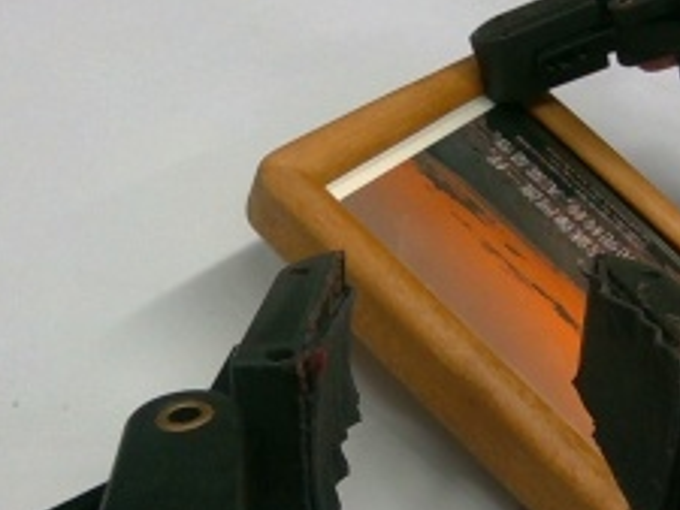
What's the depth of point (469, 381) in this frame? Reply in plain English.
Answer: Measured from the camera, point (469, 381) is 6.0 inches away.
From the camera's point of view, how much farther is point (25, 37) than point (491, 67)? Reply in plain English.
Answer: Relative to point (491, 67), point (25, 37) is further back by 4.1 inches.
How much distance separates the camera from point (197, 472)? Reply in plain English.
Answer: The camera sees point (197, 472) at a depth of 2.5 inches.
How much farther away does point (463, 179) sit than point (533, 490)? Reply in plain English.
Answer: Point (463, 179) sits deeper in the scene than point (533, 490), by 1.9 inches.
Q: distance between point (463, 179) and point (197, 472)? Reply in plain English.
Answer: Taking depth into account, point (463, 179) and point (197, 472) are 5.9 inches apart.
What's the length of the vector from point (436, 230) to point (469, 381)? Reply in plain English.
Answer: The Euclidean distance from point (436, 230) to point (469, 381) measures 1.9 inches.
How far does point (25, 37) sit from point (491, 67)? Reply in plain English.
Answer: In the real scene, point (491, 67) and point (25, 37) are separated by 8.7 inches, point to point.
